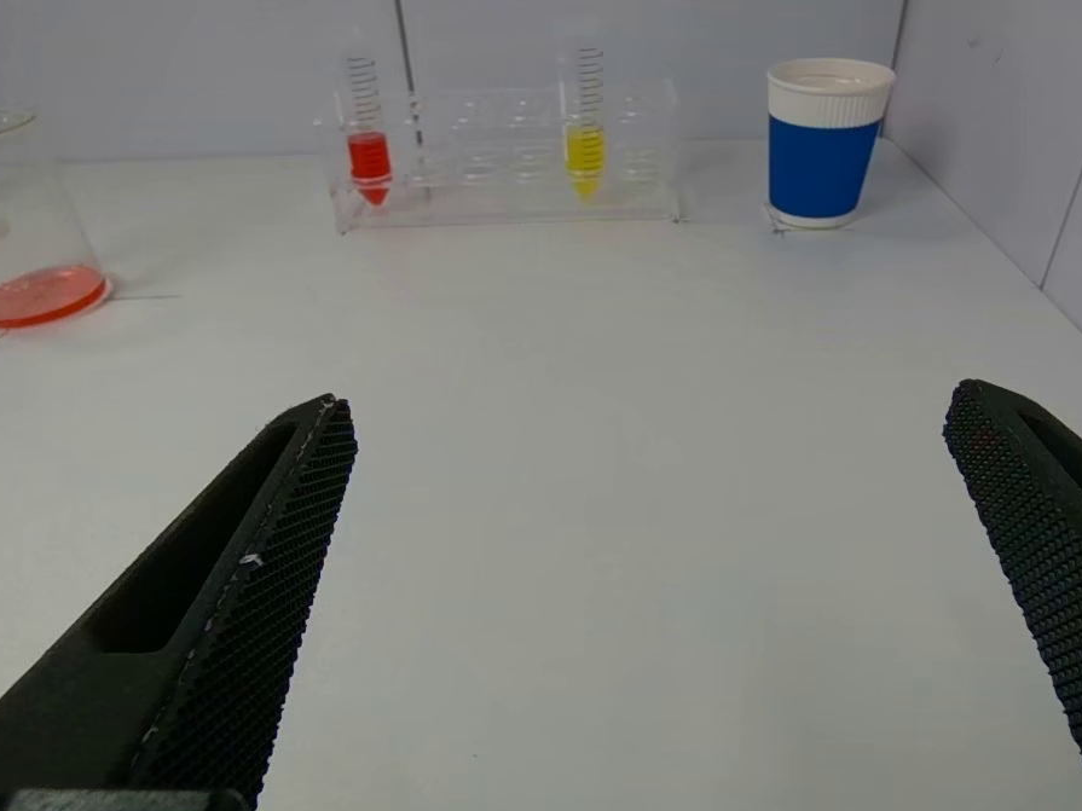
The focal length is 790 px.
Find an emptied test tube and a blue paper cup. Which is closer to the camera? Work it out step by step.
Emptied test tube: at (360, 116), depth ≈ 50.9 cm
Blue paper cup: at (828, 92), depth ≈ 46.0 cm
Compare the depths: 46.0 < 50.9
Closer to the camera: blue paper cup
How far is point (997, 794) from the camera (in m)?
0.219
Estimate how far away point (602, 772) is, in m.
0.228
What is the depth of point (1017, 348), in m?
0.400
